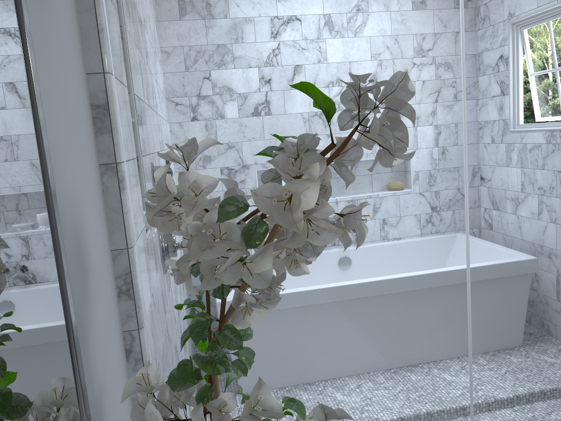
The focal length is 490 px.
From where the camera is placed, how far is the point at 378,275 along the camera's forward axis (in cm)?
473

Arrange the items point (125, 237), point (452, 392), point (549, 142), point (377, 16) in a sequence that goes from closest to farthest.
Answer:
1. point (125, 237)
2. point (452, 392)
3. point (549, 142)
4. point (377, 16)

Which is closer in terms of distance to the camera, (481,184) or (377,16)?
(481,184)

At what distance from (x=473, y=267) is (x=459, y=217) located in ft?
3.33

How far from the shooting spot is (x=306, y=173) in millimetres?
481

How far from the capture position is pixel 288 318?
4202 millimetres

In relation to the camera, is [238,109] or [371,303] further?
[238,109]

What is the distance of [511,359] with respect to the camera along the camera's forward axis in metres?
3.55

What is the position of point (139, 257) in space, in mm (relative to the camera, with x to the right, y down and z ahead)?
(-1090, 362, 3754)

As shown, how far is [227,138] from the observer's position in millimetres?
5570

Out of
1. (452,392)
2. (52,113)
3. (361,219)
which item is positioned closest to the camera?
(361,219)

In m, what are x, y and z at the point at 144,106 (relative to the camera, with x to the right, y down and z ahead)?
(-1.25, -0.95, 4.47)

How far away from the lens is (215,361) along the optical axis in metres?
0.60

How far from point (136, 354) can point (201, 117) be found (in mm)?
4944

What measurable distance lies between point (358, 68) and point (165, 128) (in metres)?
2.25

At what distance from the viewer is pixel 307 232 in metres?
0.51

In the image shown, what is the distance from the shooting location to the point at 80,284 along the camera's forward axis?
0.67 m

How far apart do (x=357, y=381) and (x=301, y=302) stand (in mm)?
797

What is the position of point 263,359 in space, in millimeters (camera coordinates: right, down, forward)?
(-142, 1267, 4140)

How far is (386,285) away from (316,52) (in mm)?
2935

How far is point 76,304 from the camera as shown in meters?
0.64

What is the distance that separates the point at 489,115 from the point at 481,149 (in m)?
0.36
